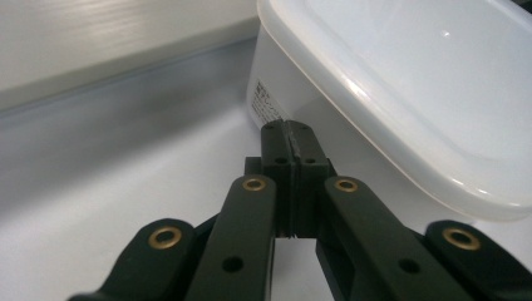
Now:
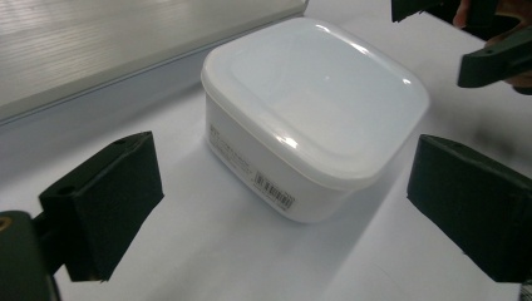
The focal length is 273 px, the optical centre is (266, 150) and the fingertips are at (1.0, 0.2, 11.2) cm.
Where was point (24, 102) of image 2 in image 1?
[55, 80]
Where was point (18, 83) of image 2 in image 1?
[49, 51]
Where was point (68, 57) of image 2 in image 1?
[120, 17]
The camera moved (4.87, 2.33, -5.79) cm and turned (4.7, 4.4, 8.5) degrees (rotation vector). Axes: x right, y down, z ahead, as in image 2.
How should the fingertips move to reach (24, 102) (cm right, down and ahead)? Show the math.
Match in image 1: (55, 80)
Lens distortion: small
With the camera's turn undone = (55, 80) rotated by (-4.7, -4.4, -8.5) degrees = (16, 134)
Disparity in y = 134 - 102 = 32 px
Pixels from centre = 134 - 150 = -16 px
Depth = (focal length * move down - pixels from centre * move ahead) / disparity = (273 * 2.33 - (-16) * (-5.79)) / 32 = (636.09 - 92.64) / 32 = 543.45 / 32 = 17.0 cm
Right of the camera ~ -15.2 cm
Down from the camera ~ -3.1 cm
From the fingertips = (right, down, depth) - fingertips = (-15.2, -3.1, 17.0) - (1.0, 0.2, 11.2) = (-16.2, -3.3, 5.8) cm
Between the fingers? no
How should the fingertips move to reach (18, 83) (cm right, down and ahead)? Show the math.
Match in image 1: (49, 51)
Lens distortion: small
With the camera's turn undone = (49, 51) rotated by (-4.7, -4.4, -8.5) degrees = (6, 106)
Disparity in y = 106 - 83 = 23 px
Pixels from centre = 106 - 150 = -44 px
Depth = (focal length * move down - pixels from centre * move ahead) / disparity = (273 * 2.33 - (-44) * (-5.79)) / 23 = (636.09 - 254.76) / 23 = 381.33 / 23 = 16.6 cm
Right of the camera = (x - centre x) * depth / focal length = (18 - 266) * 16.6 / 273 = -15.1 cm
Down from the camera = (y - centre y) * depth / focal length = (83 - 150) * 16.6 / 273 = -4.1 cm
From the fingertips = (right, down, depth) - fingertips = (-15.1, -4.1, 16.6) - (1.0, 0.2, 11.2) = (-16.1, -4.3, 5.4) cm
Between the fingers? no
